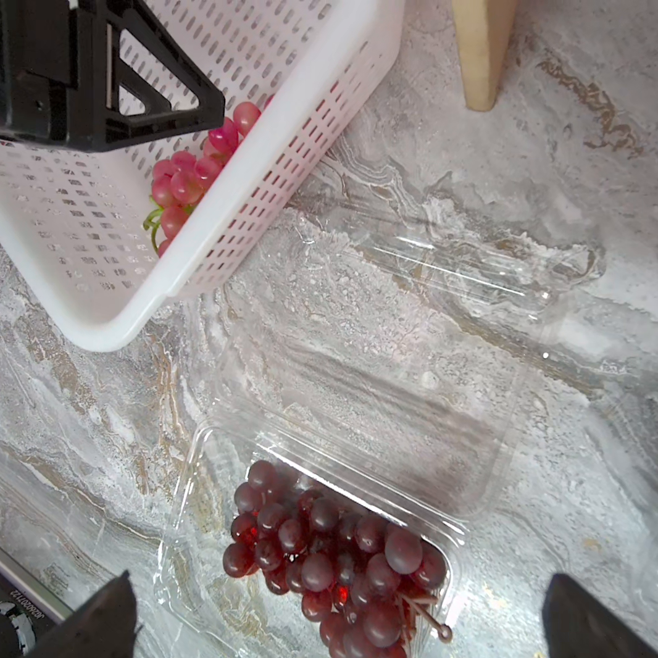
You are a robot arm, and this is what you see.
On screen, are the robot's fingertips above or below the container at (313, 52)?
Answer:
Below
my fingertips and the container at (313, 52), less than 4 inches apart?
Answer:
No
